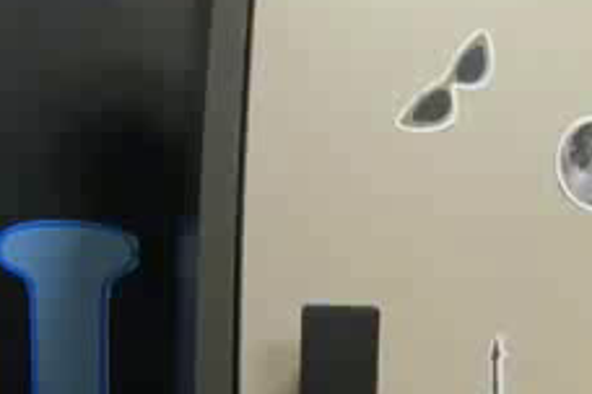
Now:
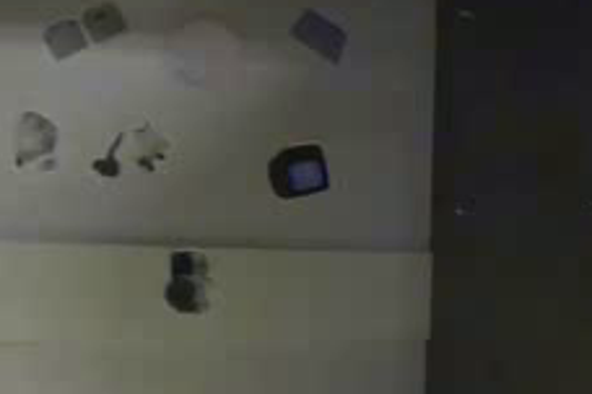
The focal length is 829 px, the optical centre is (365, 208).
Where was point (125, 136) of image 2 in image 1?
hidden
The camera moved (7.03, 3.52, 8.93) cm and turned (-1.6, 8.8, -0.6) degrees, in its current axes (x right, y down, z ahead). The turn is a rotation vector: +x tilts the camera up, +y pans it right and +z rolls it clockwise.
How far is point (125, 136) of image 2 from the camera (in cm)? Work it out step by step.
Same point in image 1: hidden, so can't triangulate
Estimated depth: about 55.4 cm
